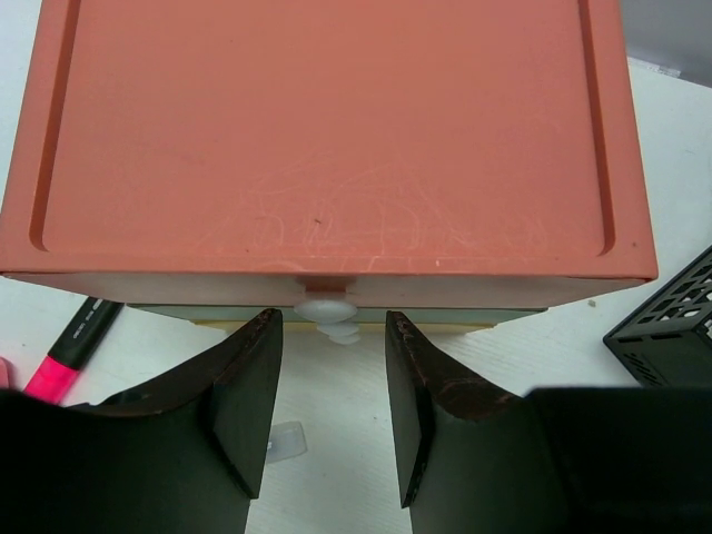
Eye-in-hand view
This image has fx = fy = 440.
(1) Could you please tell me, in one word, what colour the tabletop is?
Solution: White.
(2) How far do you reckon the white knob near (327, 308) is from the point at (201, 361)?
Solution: The straight-line distance between the white knob near (327, 308) and the point at (201, 361) is 5.5 centimetres.
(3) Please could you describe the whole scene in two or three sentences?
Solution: A small drawer unit with a scratched orange-red top stands on a pale surface, with pale knobs along its front. Two dark gripper fingers reach in from the bottom of the view. A black and pink pen-like object lies on the left, and part of a black perforated container is visible on the right.
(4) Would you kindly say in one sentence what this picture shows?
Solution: It shows two black gripper fingers in front of a small drawer unit with an orange-red top and pale knobs.
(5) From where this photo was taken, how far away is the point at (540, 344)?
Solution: In camera coordinates, the point at (540, 344) has a depth of 32.9 centimetres.
